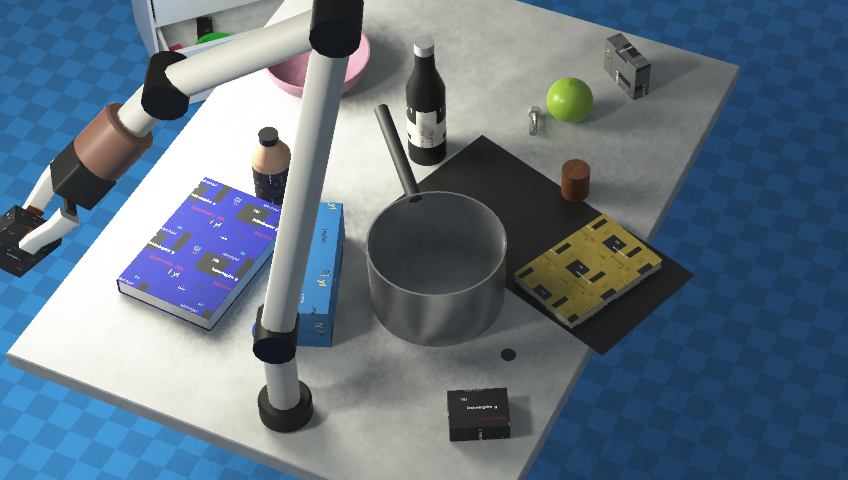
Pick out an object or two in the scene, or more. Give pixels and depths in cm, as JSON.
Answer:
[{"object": "cylinder", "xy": [575, 180], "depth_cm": 288.6}, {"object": "book", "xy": [204, 254], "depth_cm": 283.0}]

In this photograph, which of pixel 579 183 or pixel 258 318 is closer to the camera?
pixel 258 318

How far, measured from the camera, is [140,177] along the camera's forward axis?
3944mm

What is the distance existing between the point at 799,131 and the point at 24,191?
1.60 m

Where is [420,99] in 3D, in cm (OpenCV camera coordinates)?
(-0.5, -21.0, 287.6)

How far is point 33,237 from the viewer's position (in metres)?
2.37

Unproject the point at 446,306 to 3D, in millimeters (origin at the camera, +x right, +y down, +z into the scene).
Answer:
(31, 92, 2669)

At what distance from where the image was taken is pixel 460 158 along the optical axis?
9.804ft

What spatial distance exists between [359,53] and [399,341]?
57.9 cm

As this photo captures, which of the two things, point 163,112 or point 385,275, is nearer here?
point 163,112

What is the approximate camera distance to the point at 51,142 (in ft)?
13.19

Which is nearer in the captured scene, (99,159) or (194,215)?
(99,159)

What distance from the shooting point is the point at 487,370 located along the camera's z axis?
8.885 feet

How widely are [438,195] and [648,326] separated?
38.55 inches

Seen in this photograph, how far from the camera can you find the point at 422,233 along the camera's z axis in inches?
111.84

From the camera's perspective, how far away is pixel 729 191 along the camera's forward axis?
3878 millimetres

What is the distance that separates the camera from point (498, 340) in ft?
9.00

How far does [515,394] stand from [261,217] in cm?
48.8
